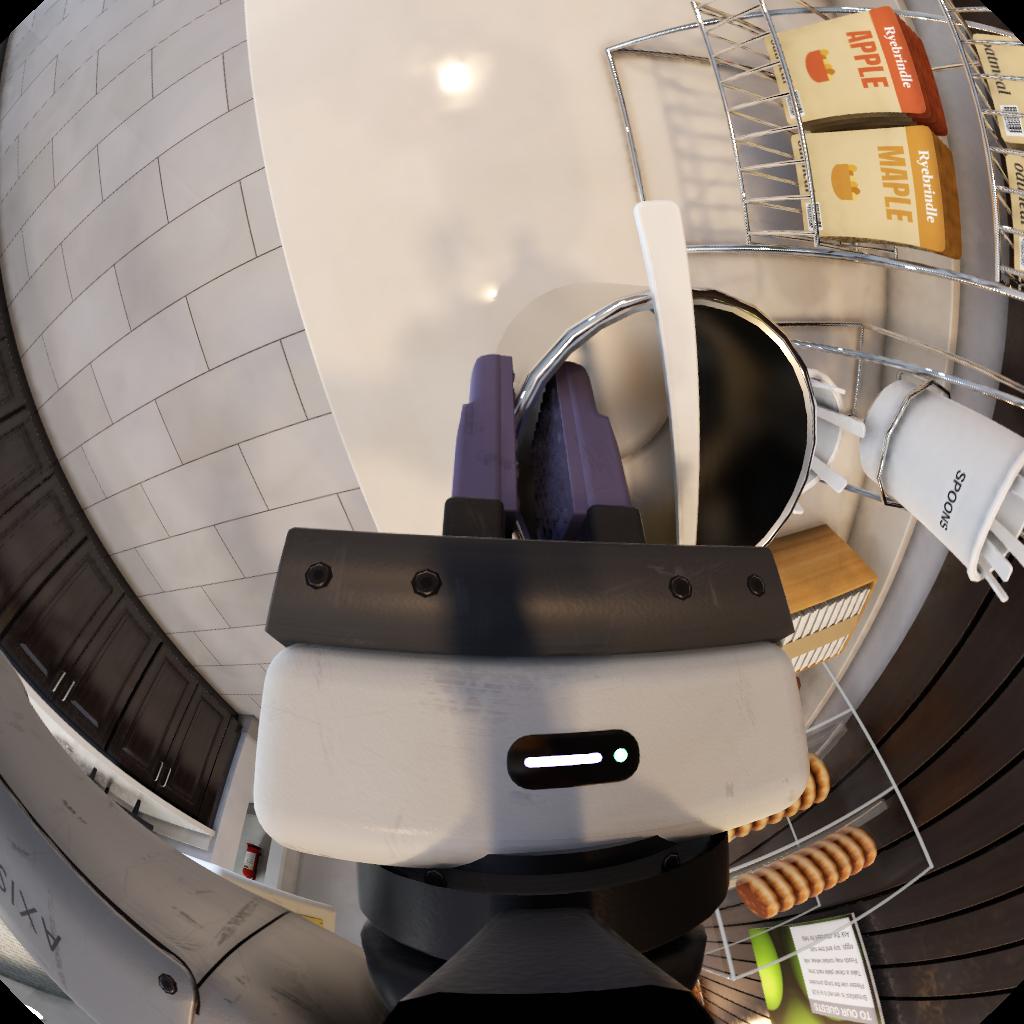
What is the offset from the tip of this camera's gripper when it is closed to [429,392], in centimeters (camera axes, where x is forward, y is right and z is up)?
(22.4, -7.6, 7.1)

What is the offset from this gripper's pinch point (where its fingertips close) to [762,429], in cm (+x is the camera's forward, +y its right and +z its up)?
(1.2, 9.3, -0.1)

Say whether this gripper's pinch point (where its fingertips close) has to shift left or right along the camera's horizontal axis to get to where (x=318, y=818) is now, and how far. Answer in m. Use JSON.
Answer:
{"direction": "left", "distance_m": 0.029}

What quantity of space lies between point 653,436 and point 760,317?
0.13 meters

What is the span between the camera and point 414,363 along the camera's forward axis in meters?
0.34

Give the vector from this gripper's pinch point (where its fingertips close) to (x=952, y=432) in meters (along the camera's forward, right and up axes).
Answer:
(0.022, 0.265, 0.015)

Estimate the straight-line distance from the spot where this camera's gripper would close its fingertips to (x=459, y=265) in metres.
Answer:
0.24

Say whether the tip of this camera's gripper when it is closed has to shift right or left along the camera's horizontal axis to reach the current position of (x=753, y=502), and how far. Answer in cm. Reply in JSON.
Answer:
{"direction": "right", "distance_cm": 8.9}

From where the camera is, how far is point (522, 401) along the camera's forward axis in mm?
101

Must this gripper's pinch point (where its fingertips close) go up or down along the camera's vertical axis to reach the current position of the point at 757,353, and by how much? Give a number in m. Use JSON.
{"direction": "up", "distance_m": 0.020}

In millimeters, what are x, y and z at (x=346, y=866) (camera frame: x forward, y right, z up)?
(2745, -1576, -3376)

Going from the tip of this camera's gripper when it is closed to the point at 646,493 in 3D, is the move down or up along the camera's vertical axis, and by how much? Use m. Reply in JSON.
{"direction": "down", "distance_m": 0.024}

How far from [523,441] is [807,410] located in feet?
0.47

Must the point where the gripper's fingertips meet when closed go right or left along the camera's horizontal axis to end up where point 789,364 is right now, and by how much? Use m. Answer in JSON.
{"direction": "right", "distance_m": 0.079}

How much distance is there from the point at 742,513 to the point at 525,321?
0.379ft

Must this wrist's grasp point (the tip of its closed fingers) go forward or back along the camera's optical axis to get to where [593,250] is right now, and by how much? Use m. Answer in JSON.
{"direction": "forward", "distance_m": 0.167}

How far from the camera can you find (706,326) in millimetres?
138

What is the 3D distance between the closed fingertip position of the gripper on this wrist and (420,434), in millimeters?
262

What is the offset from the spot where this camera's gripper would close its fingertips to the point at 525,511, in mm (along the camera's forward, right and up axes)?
(10, 1, -33)

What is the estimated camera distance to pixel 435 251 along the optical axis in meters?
0.29
